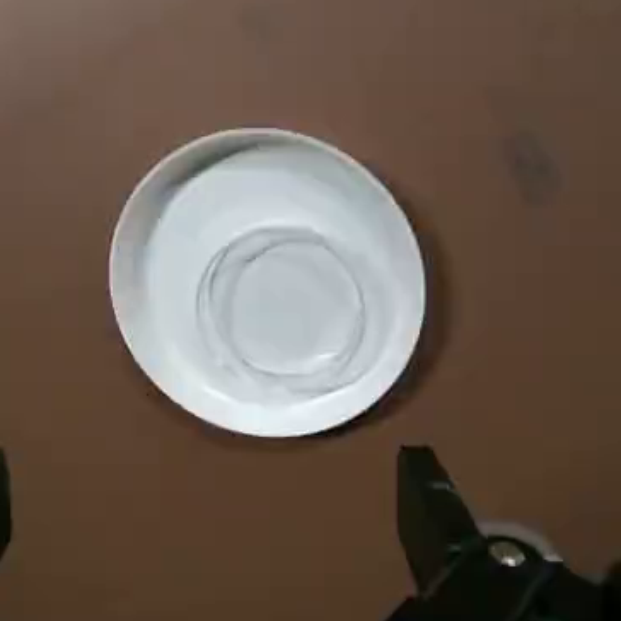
Distance from the jaw tips to the white plate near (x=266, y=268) along the approach axis, in cm? Answer: 23.9cm.
Left or right: which way must the jaws travel to line up with the white plate? Answer: Right.
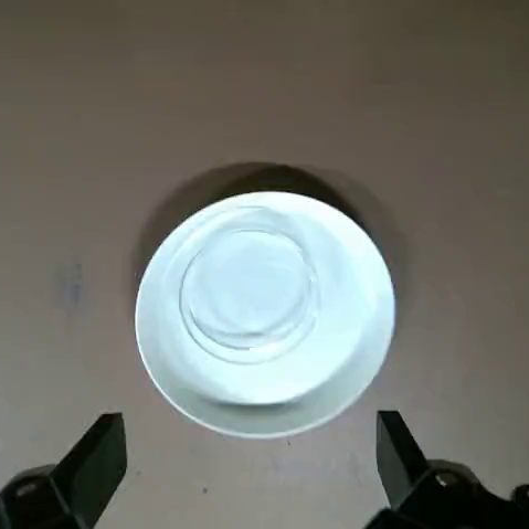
Distance from the jaw tips to the white plate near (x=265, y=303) along the approach axis, in cm? Answer: 16.3cm.
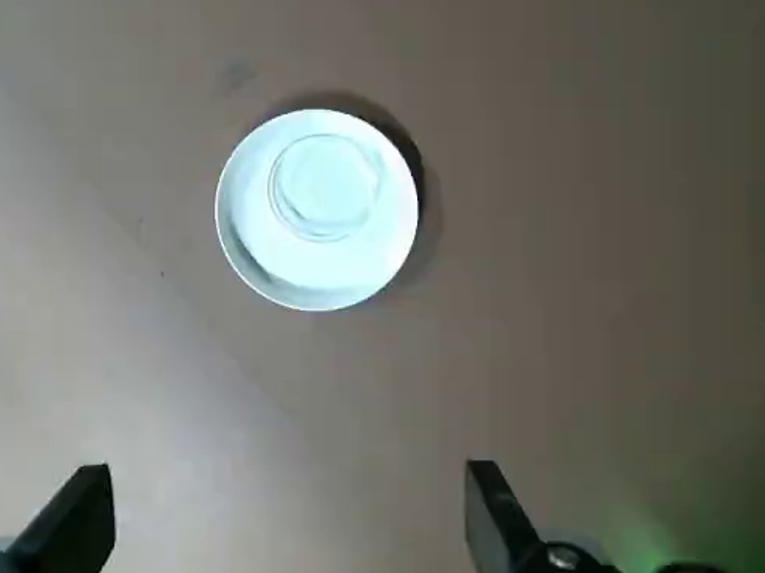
Distance from the jaw tips to the white plate near (x=316, y=198) along the approach axis, in cm? Answer: 41.0cm.
